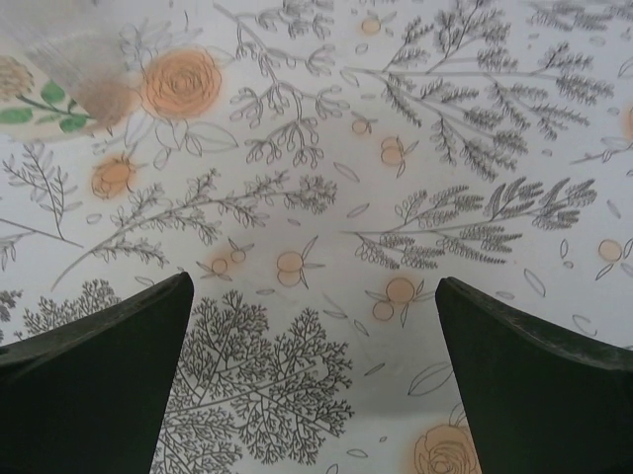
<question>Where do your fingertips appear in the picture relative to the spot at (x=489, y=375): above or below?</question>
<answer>above</answer>
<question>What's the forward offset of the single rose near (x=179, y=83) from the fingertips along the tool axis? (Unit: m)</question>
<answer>0.096 meters</answer>
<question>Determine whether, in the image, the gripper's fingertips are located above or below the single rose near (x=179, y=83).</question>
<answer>below</answer>
